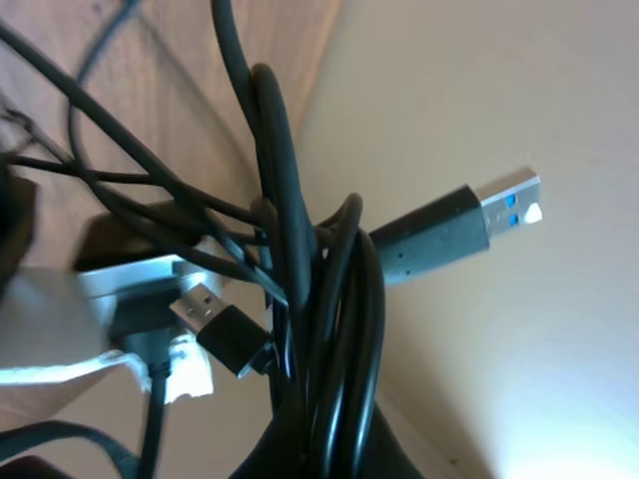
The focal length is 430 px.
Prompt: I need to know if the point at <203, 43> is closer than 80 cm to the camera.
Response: yes

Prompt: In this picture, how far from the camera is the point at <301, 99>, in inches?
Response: Around 22.4 in.

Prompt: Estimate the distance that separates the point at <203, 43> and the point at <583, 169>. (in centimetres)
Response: approx 36.3 cm

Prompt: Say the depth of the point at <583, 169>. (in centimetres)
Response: Looks like 39.9 cm.

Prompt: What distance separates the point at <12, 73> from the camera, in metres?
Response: Its depth is about 0.267 m.

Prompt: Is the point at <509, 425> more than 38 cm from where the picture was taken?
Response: yes

